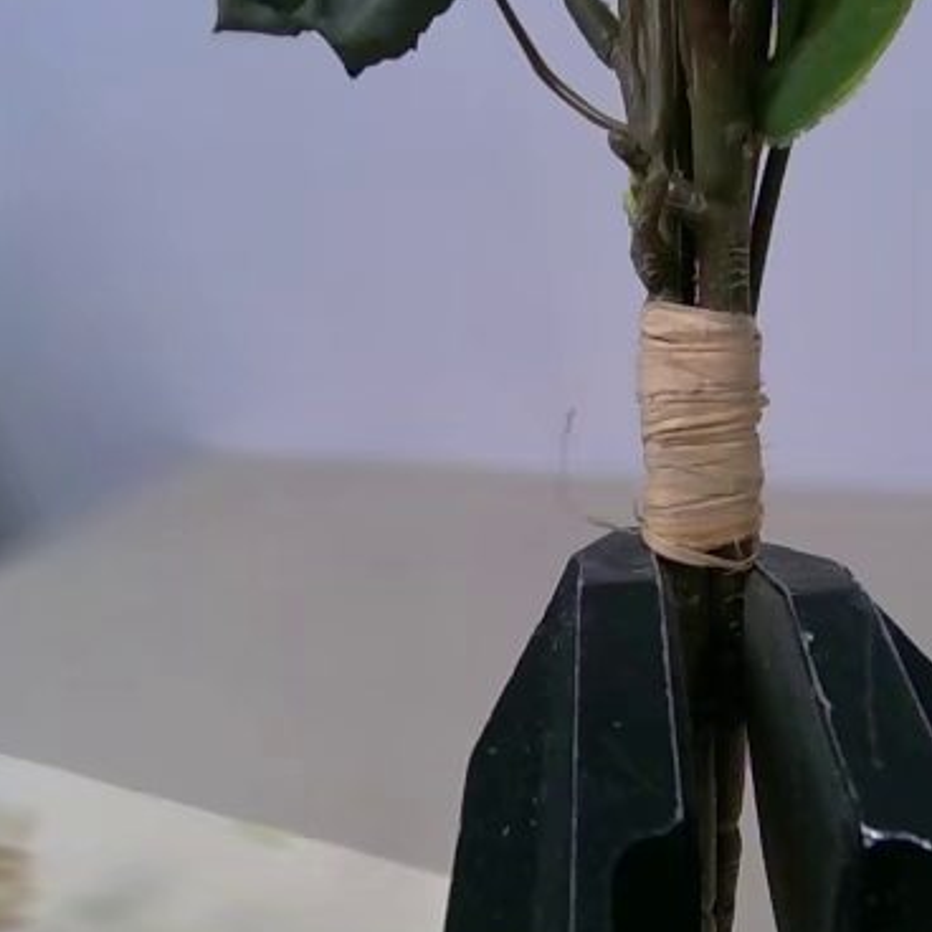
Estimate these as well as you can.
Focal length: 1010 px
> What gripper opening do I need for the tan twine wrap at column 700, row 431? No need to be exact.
1 cm
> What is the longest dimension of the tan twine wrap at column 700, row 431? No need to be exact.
2 cm
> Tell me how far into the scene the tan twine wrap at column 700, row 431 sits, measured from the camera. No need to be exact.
9 cm
